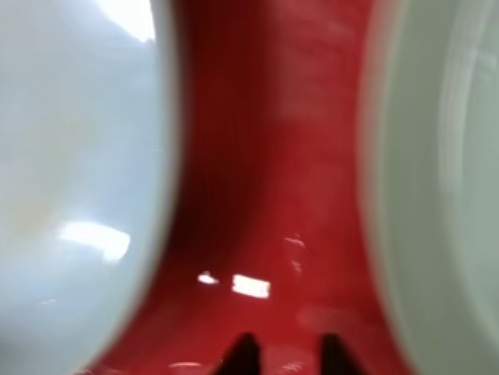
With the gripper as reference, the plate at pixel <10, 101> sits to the left.
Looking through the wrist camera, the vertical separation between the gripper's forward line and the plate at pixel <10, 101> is 4.3 cm up.
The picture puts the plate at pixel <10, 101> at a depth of 11.2 cm.
